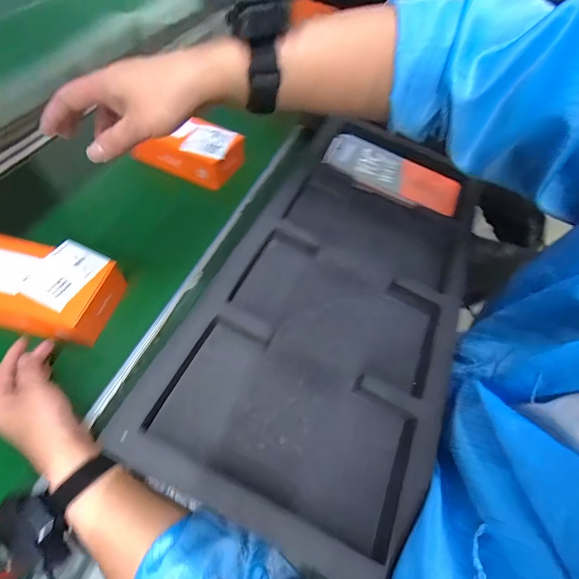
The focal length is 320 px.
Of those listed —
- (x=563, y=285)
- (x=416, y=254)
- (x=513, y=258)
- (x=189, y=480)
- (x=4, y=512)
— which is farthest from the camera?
(x=513, y=258)

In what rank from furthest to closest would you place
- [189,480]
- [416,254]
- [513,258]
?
[513,258] → [416,254] → [189,480]

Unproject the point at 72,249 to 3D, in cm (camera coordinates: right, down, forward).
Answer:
(-29.0, -5.2, 41.4)

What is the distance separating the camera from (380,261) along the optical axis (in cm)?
36.1

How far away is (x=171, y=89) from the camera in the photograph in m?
0.253

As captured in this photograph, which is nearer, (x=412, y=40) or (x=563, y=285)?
(x=563, y=285)

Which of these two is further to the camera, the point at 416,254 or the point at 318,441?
the point at 416,254

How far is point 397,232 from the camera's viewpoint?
0.390m

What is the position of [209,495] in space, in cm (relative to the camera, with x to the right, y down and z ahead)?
(-5.1, 13.3, 19.5)

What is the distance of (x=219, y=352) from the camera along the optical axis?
0.264m

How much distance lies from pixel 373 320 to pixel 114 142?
28.7 centimetres

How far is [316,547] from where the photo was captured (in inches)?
7.50

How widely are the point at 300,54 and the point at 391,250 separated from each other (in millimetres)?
210

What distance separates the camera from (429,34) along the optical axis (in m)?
0.253

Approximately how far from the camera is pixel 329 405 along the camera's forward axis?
0.259m

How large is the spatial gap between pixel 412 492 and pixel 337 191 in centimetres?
32.6

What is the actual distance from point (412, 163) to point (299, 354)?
327 millimetres

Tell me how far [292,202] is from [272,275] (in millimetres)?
115

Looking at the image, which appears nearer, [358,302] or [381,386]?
[381,386]

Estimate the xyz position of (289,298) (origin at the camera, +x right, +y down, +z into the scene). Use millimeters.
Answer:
(0, 9, 305)

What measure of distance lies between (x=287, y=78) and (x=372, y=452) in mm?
312

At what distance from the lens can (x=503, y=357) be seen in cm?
25.7

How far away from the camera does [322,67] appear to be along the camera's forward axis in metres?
0.267
